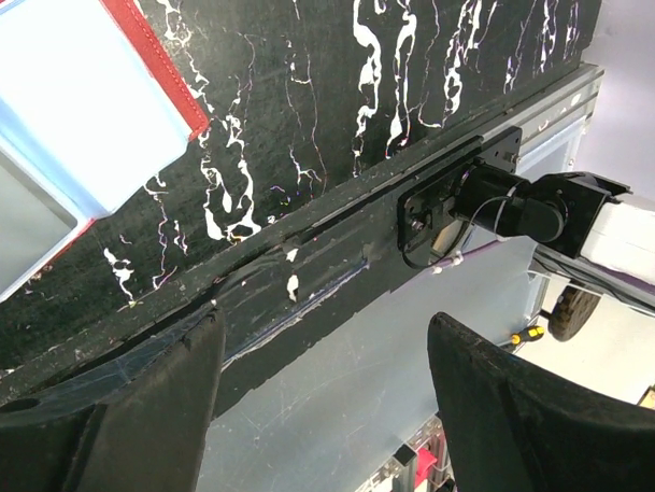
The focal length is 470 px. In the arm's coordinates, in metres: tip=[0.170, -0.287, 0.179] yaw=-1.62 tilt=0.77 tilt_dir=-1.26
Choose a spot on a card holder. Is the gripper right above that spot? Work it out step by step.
Card holder: pixel (37, 118)
Where the gripper would land: (127, 165)
Gap right in the image ≈ -0.034 m
Gap up in the image ≈ 0.032 m
Image right, in the arm's axes = (cos(yaw), sin(yaw)) = (cos(-1.62), sin(-1.62)) = (-0.049, -0.999)
Image up, in the arm's axes = (-sin(yaw), cos(yaw)) = (0.999, -0.049)
Move = gap right × image right + gap up × image up = -0.034 × (-0.049, -0.999) + 0.032 × (0.999, -0.049) = (0.034, 0.032) m
New position = tip + move = (0.170, -0.287) + (0.034, 0.032) = (0.204, -0.255) m
Distance to move = √(0.034² + 0.032²) = 0.047 m
Lined up (within 0.02 m)? 0.047 ≥ 0.02, so no
